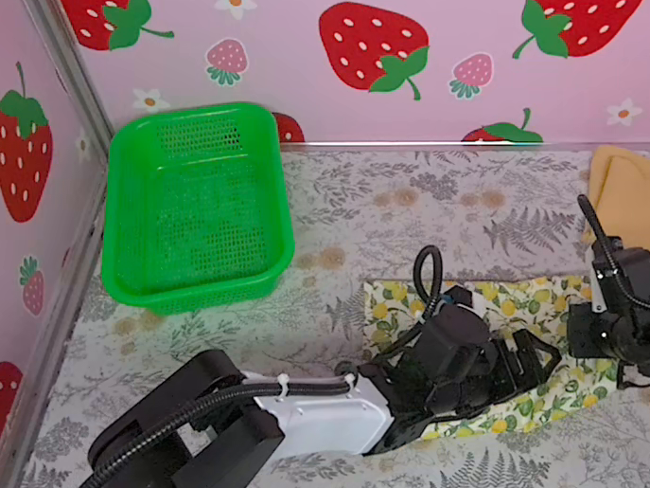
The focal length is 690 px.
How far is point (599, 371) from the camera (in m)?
0.86
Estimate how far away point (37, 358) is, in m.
1.03
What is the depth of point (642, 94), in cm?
120.5
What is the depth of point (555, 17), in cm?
108.7
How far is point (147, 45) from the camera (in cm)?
110.9
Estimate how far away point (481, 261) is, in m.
1.09
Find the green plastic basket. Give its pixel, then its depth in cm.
(197, 216), 113.8 cm
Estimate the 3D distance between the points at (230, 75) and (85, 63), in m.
0.23
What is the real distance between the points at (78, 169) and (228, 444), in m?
0.86
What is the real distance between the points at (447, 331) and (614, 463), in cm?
36.3
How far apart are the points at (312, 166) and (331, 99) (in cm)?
12.5
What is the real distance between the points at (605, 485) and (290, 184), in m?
0.68
